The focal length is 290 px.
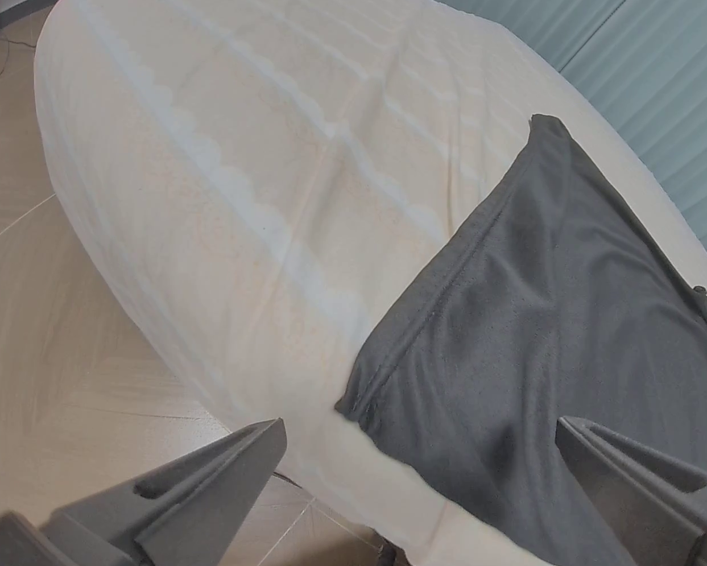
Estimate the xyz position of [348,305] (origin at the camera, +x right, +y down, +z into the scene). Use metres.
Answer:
(-0.002, 0.009, 0.128)

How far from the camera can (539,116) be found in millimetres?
311

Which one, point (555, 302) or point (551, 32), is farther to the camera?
point (551, 32)

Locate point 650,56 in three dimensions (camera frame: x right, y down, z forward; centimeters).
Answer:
(132.1, -110.7, 70.5)

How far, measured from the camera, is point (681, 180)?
88.8cm

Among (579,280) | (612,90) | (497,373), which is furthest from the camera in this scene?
(612,90)

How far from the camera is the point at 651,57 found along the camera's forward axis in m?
0.70

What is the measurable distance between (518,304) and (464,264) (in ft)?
0.13

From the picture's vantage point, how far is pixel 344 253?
13.7cm

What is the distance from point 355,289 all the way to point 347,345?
25 mm

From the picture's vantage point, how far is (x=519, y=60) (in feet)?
1.80

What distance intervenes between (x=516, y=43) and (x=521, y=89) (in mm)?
653

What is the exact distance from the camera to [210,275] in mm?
124

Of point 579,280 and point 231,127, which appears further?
point 579,280

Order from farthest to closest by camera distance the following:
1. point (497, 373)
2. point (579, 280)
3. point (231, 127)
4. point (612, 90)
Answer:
point (612, 90) → point (579, 280) → point (231, 127) → point (497, 373)

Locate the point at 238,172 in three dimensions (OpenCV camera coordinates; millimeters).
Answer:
(-58, -53, 139)

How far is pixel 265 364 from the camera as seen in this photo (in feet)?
0.39

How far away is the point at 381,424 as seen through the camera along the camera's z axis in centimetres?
11.4

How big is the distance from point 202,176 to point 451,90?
0.845 feet

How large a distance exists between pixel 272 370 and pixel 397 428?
2.21 inches

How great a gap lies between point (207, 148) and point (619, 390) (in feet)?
0.95

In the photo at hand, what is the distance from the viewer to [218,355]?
0.12m

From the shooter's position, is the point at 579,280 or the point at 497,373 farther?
the point at 579,280
